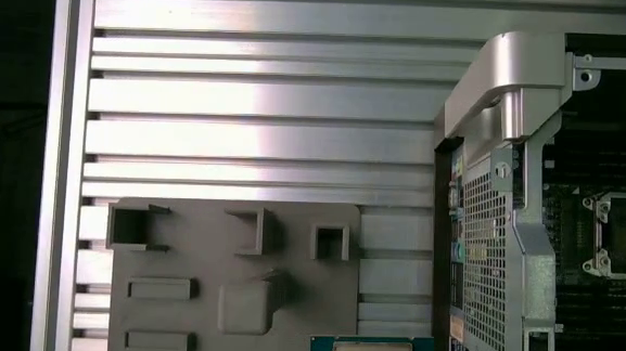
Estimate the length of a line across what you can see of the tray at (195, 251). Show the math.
Actual size ≈ 22.0 cm
Edges: (108, 316), (357, 322)
Apparent size = sqrt((357 - 108)^2 + (322 - 316)^2) = 249 px
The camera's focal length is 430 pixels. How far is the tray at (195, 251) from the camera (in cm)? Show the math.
Distance = focal length * actual size / apparent size = 430 * 22.0 / 249 = 38.0 cm
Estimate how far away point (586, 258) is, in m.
0.368
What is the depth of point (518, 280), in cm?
22.7
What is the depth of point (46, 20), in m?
1.266
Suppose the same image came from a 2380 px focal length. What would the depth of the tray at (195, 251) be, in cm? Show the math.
Distance = focal length * actual size / apparent size = 2380 * 22.0 / 249 = 210.3 cm
